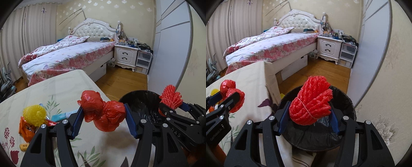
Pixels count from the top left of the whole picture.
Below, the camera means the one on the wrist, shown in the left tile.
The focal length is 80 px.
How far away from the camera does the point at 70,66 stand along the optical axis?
0.702 metres

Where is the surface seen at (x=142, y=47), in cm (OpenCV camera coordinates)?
(80.6, -84.0, 139.0)

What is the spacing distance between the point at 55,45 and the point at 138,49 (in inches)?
77.55

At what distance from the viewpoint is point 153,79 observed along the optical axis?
1.034 meters

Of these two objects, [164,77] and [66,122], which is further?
[164,77]

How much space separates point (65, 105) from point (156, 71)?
1.124 m

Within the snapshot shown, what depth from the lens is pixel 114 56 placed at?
1712mm

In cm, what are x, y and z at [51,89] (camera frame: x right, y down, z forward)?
(-20.8, 1.1, 26.4)

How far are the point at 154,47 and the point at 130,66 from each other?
2.540ft

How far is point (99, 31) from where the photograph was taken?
1.787 m

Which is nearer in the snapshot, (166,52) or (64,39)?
(166,52)

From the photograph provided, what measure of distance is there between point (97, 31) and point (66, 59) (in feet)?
5.693

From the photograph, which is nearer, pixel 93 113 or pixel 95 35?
pixel 93 113

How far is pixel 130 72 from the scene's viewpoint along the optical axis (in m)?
1.688

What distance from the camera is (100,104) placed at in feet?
0.348

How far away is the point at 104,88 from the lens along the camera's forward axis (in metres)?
1.250

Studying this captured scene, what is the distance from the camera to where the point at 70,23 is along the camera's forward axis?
6.525 ft
